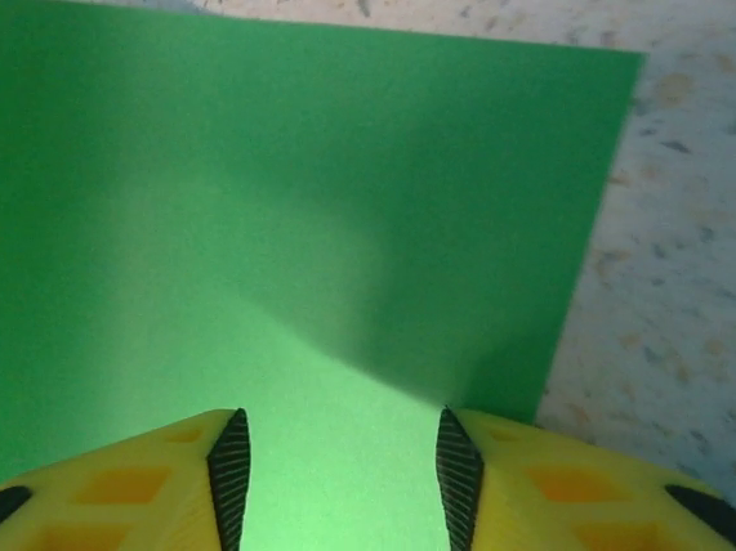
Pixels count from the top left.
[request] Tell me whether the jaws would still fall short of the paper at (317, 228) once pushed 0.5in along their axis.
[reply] yes
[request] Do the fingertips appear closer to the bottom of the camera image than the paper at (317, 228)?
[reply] yes
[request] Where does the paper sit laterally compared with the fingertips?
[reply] 0.2in to the left
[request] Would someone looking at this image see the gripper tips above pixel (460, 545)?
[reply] yes
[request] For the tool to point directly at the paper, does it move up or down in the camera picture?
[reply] up
